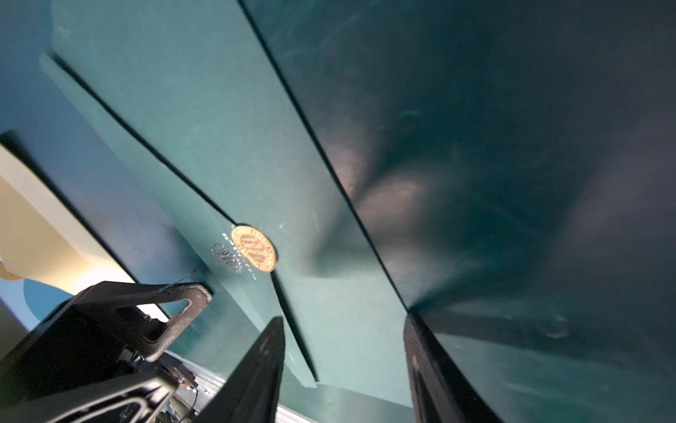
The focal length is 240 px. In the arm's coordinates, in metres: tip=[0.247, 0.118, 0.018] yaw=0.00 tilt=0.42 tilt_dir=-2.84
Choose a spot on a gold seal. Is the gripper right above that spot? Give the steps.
Gold seal: pixel (254, 245)
Going straight down, the gripper lands at: (351, 305)
Error right in the picture: about -0.049 m
Error up in the picture: about 0.015 m
Picture right, in the arm's axes = (cos(yaw), sin(yaw)) = (cos(0.00), sin(0.00)) = (1.000, 0.000)
Picture up, in the arm's axes = (-sin(yaw), cos(yaw)) = (0.000, 1.000)
Move = error right * picture right + error up * picture up = -0.049 * (1.000, 0.000) + 0.015 * (0.000, 1.000) = (-0.049, 0.015) m
Target = tip + move = (0.247, 0.118) + (-0.049, 0.015) = (0.198, 0.133) m
Length of the move = sqrt((-0.049)^2 + 0.015^2) = 0.051 m
Lined up (within 0.02 m)? 0.051 >= 0.02, so no
